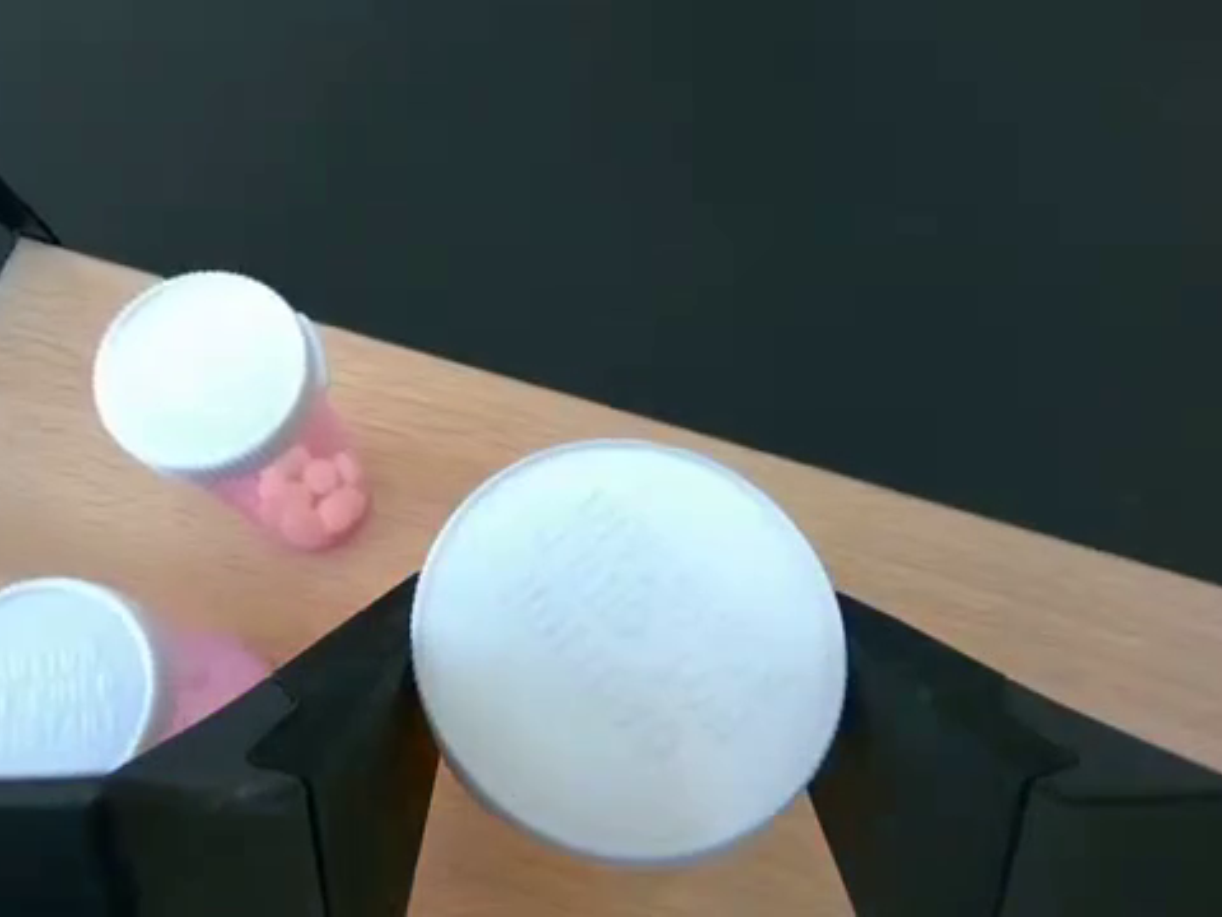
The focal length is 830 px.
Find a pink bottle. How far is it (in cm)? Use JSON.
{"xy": [210, 365], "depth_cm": 10.3}
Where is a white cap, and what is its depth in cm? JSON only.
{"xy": [627, 645], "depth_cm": 8.8}
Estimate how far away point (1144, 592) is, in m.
0.157
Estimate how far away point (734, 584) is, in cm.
9.0
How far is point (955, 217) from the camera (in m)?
0.231
